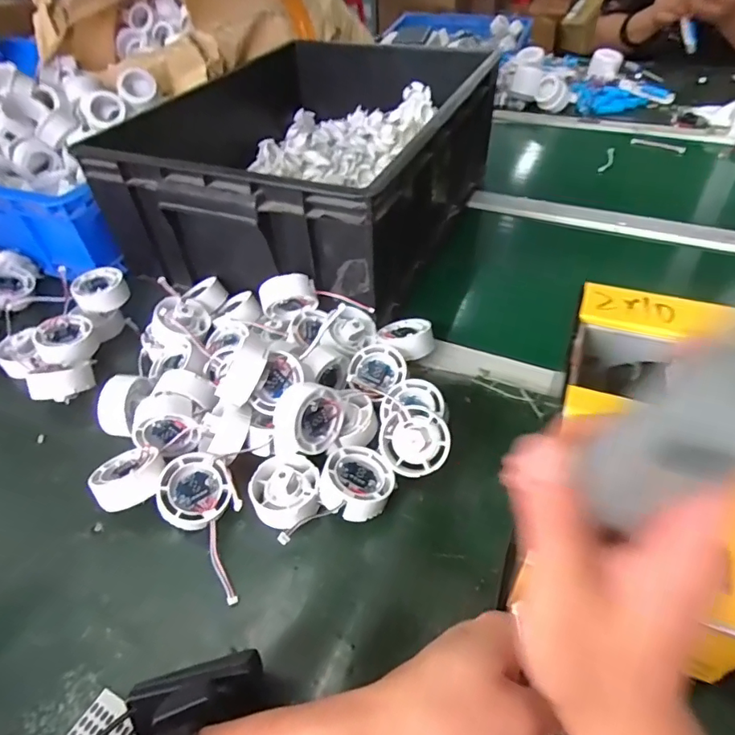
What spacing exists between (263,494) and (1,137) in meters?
0.647

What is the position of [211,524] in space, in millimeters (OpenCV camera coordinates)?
(-118, 119, 375)

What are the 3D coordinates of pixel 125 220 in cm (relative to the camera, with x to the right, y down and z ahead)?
(-27.5, -16.7, 56.5)

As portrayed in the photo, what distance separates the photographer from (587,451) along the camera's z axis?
0.167 metres

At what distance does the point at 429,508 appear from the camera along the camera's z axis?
15.33 inches

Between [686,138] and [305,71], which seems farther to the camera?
[686,138]

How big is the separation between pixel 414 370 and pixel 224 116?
1.684ft

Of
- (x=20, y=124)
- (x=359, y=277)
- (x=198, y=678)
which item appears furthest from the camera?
(x=20, y=124)

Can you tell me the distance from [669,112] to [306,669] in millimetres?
1064

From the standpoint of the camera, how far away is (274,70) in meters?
0.761

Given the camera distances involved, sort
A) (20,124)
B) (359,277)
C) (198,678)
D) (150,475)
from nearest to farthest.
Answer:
(198,678) < (150,475) < (359,277) < (20,124)

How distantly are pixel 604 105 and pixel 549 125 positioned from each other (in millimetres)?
105

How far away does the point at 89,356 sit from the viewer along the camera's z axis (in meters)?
0.520

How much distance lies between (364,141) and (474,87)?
22.2cm

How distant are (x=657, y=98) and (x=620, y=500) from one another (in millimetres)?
1093

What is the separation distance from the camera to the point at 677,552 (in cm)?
16.3

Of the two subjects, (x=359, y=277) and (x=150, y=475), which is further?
(x=359, y=277)

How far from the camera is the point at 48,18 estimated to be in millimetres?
761

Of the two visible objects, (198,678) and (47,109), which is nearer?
(198,678)

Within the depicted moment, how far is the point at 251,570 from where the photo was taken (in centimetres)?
36.8

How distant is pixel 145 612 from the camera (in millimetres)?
357

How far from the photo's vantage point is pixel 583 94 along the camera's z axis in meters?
0.970

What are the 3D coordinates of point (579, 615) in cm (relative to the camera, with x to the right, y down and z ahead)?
(7.1, 8.4, 16.8)
